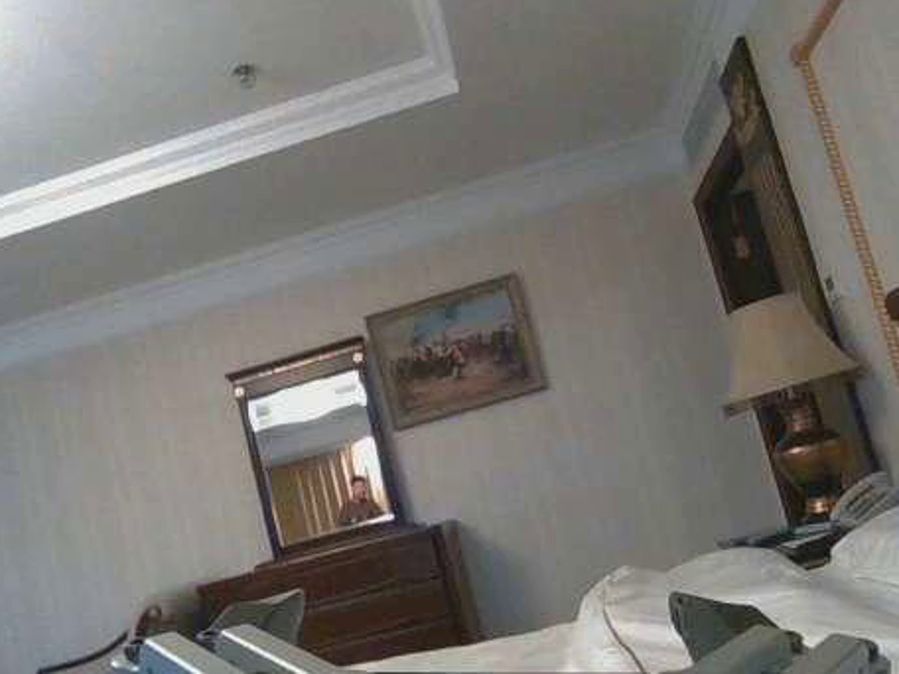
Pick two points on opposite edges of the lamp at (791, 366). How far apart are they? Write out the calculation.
Real span ~ 57.8 cm
Endpoints: (789, 479), (793, 294)
Apparent span = sqrt((793 - 789)**2 + (479 - 294)**2) = 185 px
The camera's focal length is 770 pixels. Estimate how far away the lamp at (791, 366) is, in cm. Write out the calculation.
Depth = focal length * real span / apparent span = 770 * 57.8 / 185 = 240.6 cm
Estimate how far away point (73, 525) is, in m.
4.01
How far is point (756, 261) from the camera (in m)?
3.49
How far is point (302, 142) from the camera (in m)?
3.01
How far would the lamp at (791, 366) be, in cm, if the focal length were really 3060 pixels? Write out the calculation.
Depth = focal length * real span / apparent span = 3060 * 57.8 / 185 = 956.0 cm
